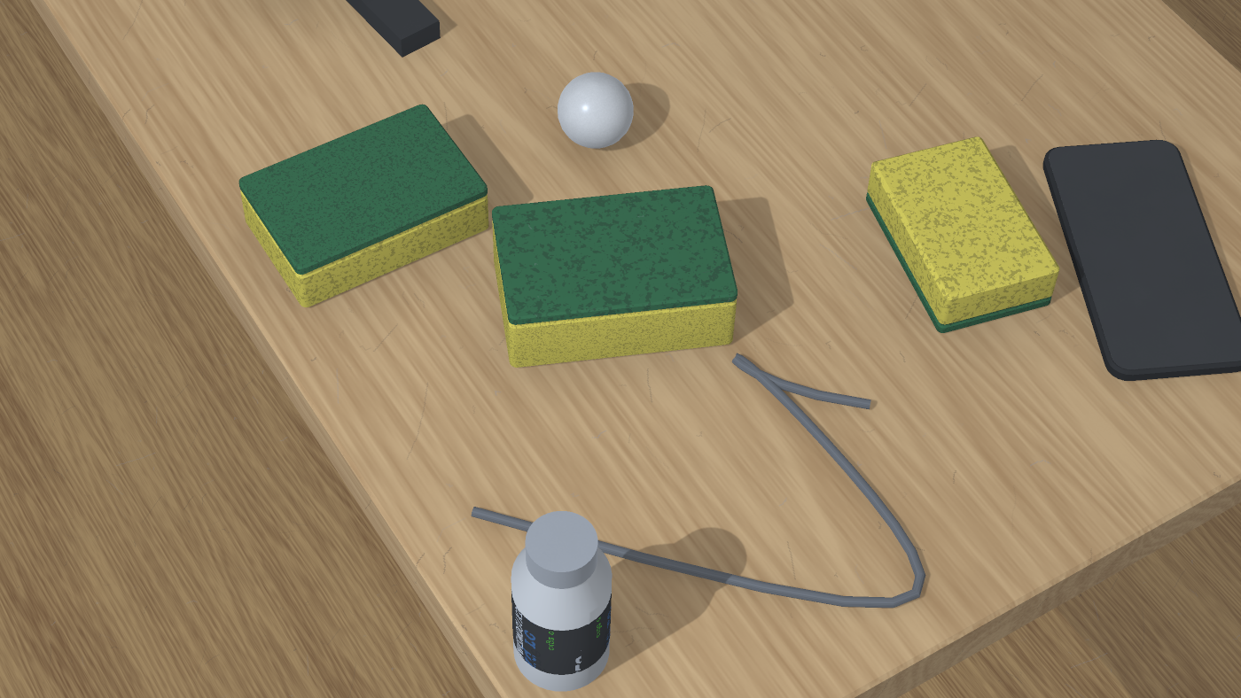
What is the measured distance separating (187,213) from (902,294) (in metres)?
0.368

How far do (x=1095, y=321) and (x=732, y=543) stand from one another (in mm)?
224

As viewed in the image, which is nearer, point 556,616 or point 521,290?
point 556,616

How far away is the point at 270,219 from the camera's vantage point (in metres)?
1.085

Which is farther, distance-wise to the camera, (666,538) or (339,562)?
(339,562)

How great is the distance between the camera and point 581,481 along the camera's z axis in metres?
1.033

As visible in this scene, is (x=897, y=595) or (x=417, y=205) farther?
(x=417, y=205)

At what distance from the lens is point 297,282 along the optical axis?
3.532 ft

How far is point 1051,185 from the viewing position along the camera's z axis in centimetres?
114.5

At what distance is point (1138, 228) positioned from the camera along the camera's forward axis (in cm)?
112.6

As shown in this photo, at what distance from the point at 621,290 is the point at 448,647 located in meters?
0.912

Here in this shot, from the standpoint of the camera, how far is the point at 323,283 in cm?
108.3

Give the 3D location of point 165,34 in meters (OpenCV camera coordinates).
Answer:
(-0.250, -0.173, 1.208)

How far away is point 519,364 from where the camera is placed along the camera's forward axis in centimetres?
106.9

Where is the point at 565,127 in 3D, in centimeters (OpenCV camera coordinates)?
(-2.9, -11.5, 114.5)

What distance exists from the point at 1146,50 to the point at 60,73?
4.635ft

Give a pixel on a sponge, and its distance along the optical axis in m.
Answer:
(364,205), 1.092 m

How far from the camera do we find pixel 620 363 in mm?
1076
